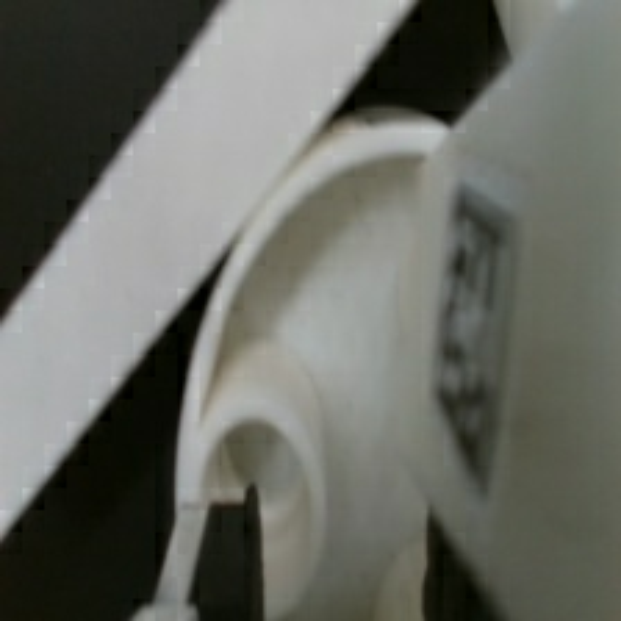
I wonder if the surface at (x=153, y=370) is further away from the camera than the surface at (x=117, y=173). (Y/N)
=> Y
I wonder if the surface at (x=328, y=92) is further away from the camera than the surface at (x=389, y=553). (Y/N)
=> N
I wonder if the surface at (x=120, y=553) is further away from the camera than the surface at (x=128, y=261). (Y/N)
=> Y
Tell me how far into the scene the surface at (x=278, y=128) sits, measured from the camera. Roughly is fine.
=> about 9 cm
Give me the direct distance from the surface at (x=389, y=553) to the surface at (x=153, y=370). Roughly is fine.
=> about 7 cm
